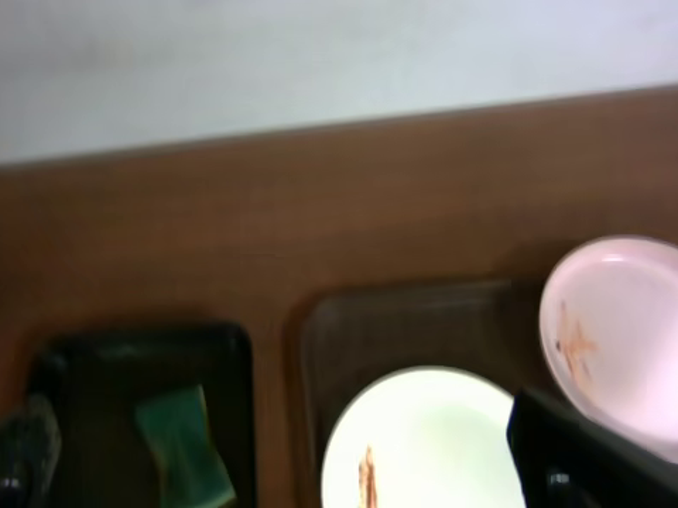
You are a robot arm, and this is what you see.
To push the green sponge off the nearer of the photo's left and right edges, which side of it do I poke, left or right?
right
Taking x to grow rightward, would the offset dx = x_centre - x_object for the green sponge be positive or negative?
positive
